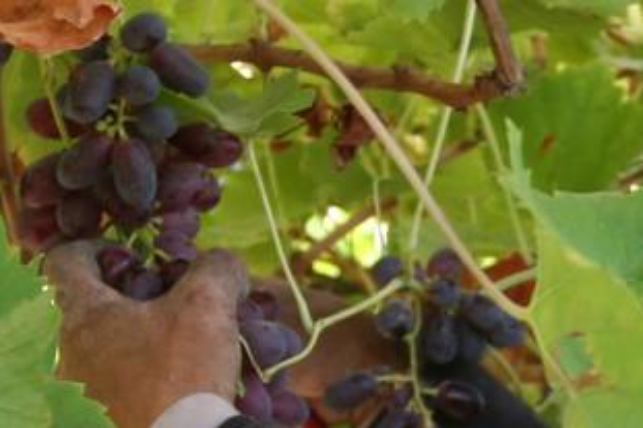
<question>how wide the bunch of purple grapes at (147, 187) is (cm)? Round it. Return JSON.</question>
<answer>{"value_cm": 11}</answer>
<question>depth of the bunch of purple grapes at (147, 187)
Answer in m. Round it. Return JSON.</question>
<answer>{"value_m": 1.21}</answer>
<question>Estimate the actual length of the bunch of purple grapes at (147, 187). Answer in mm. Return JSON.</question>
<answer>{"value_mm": 195}</answer>
